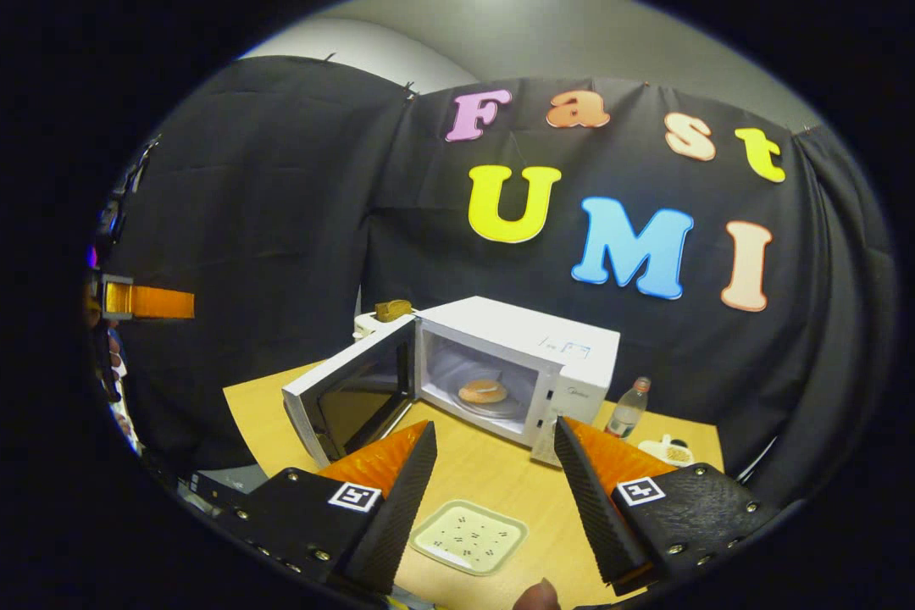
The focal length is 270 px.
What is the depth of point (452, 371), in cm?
62.6
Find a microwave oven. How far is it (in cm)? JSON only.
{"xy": [531, 360], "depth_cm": 44.0}
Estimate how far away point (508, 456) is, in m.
0.473
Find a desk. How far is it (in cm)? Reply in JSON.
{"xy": [489, 466], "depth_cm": 44.0}
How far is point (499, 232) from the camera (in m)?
0.888
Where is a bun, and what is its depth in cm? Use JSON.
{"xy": [483, 390], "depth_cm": 56.2}
